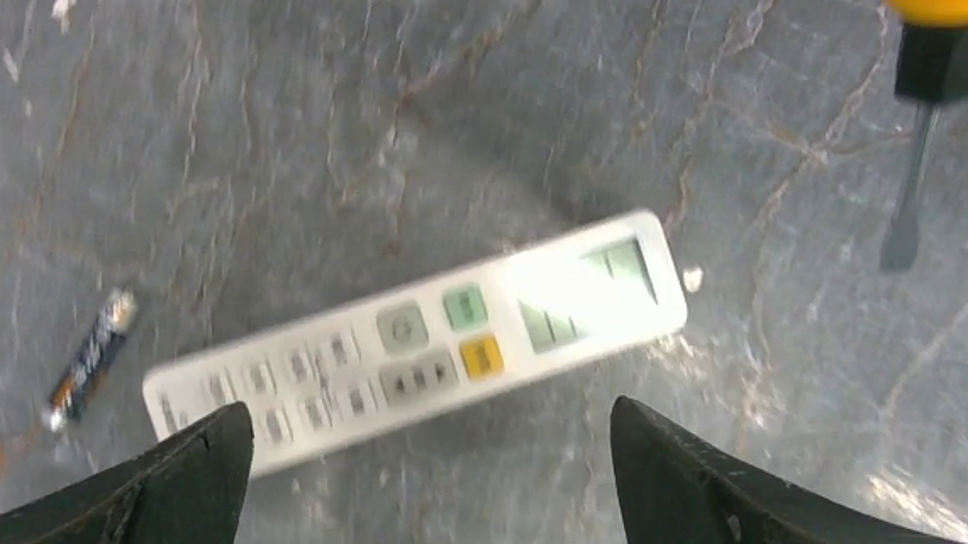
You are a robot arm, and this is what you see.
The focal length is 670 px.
[request] Would the left-right distance between the battery near (107, 336) and the white remote control near (344, 375) start shrinking if the battery near (107, 336) rolled toward the right of the picture?
[reply] yes
[request] Would a rule saying the gripper must be to the right of the battery near (107, 336), in the camera's view, be satisfied?
[reply] yes
